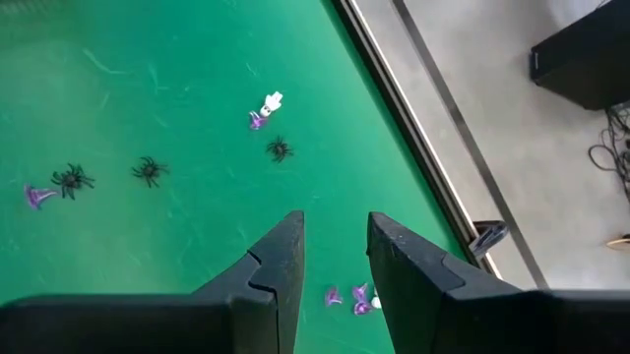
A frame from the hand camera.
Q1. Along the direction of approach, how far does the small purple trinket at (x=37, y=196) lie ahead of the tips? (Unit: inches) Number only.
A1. 6.7

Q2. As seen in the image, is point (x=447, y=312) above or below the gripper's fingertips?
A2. below

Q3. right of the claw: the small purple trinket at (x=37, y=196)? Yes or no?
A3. no

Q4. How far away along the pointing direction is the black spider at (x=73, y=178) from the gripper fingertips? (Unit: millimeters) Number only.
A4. 189

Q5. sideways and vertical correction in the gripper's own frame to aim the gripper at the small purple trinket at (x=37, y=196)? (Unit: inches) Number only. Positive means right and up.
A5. (-10.4, -2.5)

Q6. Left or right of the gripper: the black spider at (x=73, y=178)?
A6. left

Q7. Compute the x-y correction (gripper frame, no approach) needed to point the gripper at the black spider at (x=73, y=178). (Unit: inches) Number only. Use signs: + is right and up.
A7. (-9.5, -2.1)

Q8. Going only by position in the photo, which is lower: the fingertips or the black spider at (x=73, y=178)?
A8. the fingertips

